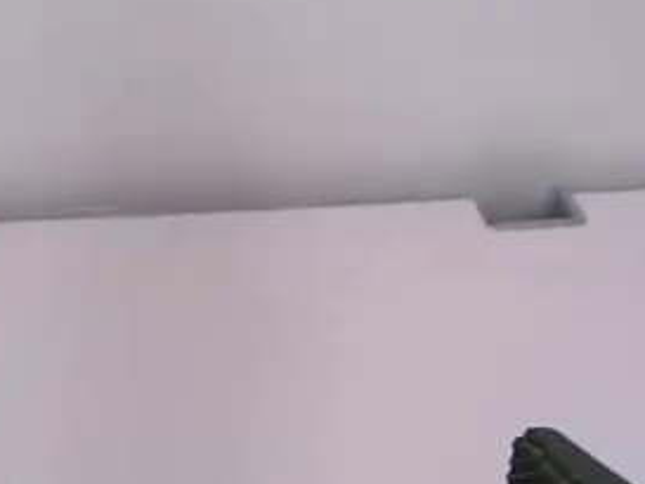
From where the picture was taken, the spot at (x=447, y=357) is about 52.3 centimeters away.
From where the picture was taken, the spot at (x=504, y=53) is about 58.2 centimeters away.
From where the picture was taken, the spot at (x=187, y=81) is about 55.4 centimeters away.
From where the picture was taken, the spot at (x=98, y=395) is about 48.0 centimeters away.
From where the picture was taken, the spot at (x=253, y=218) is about 59.4 centimeters away.
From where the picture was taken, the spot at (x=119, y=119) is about 56.3 centimeters away.
